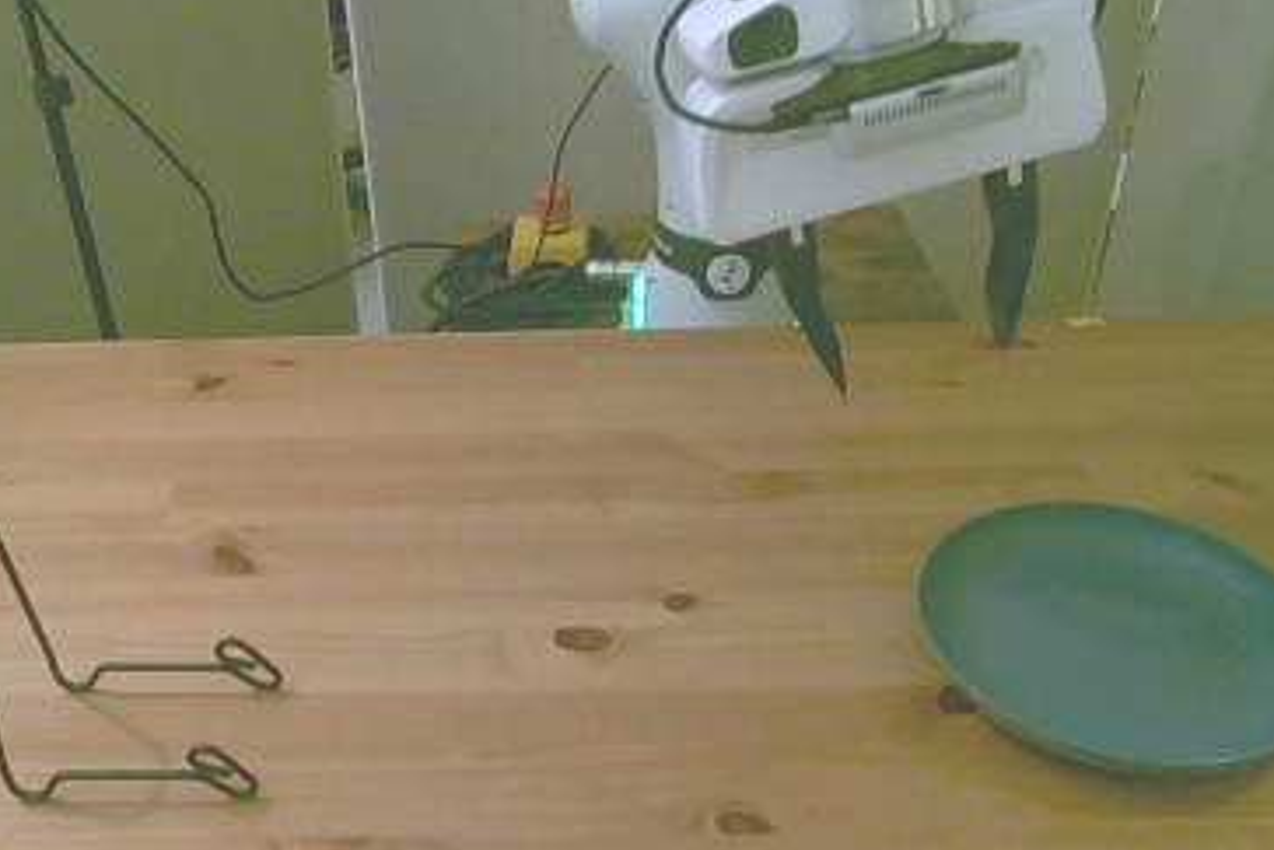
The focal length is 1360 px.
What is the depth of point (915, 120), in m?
0.636
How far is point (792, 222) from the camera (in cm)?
66.1
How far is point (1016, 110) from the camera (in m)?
0.637
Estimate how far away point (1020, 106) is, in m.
0.636
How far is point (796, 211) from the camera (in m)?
0.652
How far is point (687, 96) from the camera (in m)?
0.650
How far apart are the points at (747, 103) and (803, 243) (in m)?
0.082
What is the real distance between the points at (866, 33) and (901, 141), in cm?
6.6
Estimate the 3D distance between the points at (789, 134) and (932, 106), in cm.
6.7
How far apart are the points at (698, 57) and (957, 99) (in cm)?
12.5
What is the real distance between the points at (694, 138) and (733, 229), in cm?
5.0
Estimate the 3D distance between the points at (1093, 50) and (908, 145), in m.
0.092
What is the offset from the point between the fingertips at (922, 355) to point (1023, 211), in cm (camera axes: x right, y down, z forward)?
3.7, -6.8, -4.3
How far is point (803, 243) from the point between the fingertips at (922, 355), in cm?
9.9
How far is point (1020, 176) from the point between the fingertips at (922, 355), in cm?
10.3
